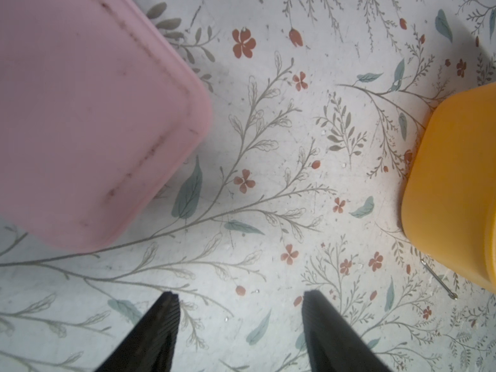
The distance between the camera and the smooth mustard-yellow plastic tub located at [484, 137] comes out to 15 cm.
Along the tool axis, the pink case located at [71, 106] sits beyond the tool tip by 2 cm.
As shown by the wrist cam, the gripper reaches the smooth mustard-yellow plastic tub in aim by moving up.
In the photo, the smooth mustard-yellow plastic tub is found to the right of the gripper.
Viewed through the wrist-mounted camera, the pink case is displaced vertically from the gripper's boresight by 8 cm up.
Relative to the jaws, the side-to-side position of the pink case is 6 cm to the left.
